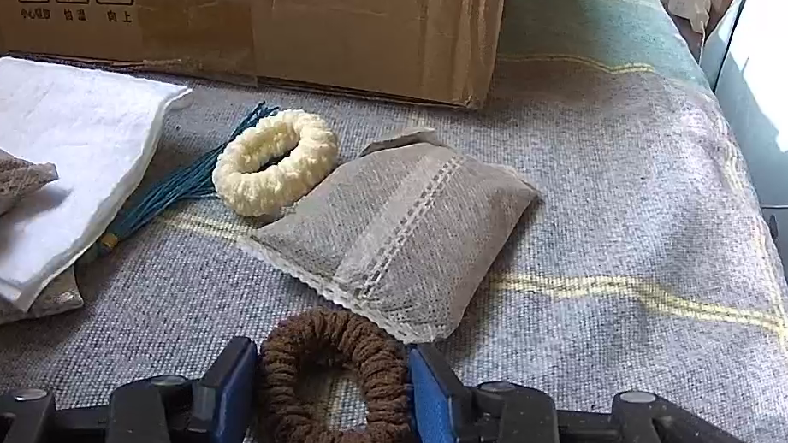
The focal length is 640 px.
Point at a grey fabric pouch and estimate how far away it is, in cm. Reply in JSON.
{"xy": [400, 233], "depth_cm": 18.1}
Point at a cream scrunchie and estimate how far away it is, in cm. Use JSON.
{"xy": [253, 191], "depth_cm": 19.9}
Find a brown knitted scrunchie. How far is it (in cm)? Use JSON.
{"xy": [320, 338], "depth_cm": 15.8}
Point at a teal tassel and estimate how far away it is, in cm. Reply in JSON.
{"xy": [186, 183], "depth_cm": 21.8}
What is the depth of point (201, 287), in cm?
18.9
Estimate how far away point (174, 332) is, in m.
0.175
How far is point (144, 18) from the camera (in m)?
0.262
